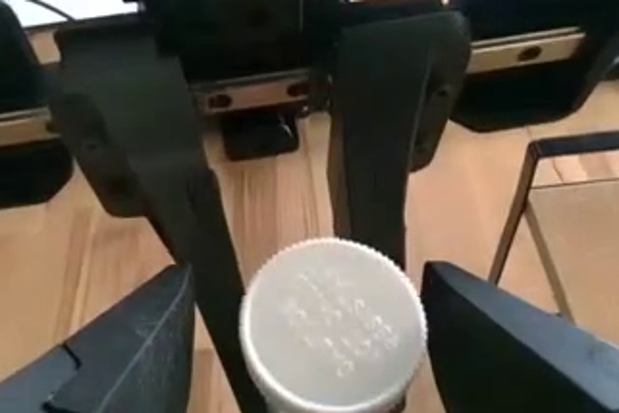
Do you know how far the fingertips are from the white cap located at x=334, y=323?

23 mm

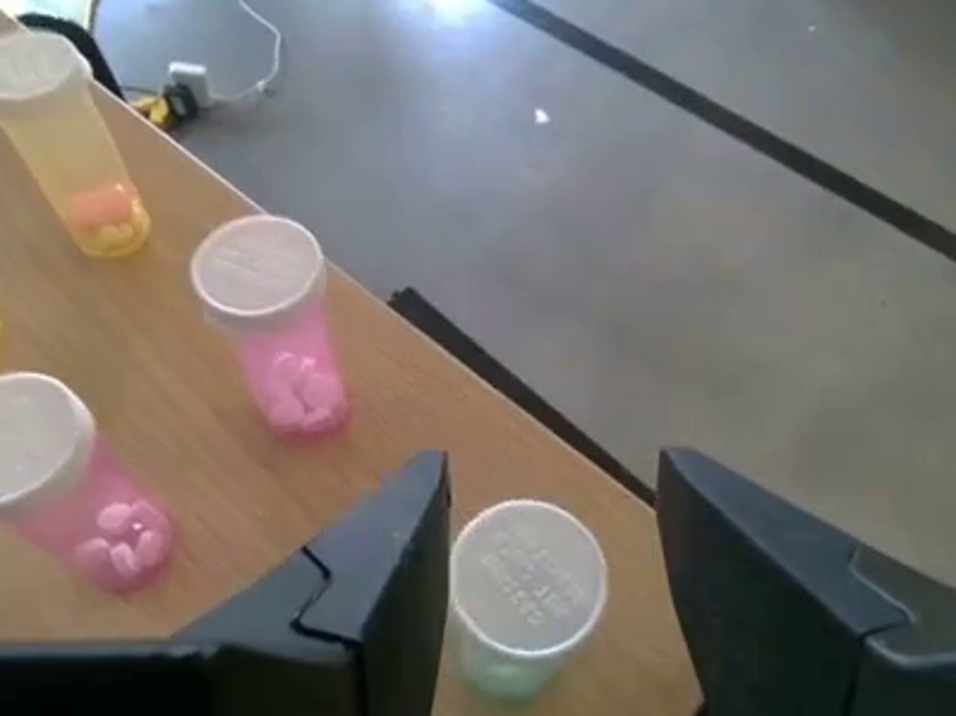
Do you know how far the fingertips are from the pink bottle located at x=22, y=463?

96 mm

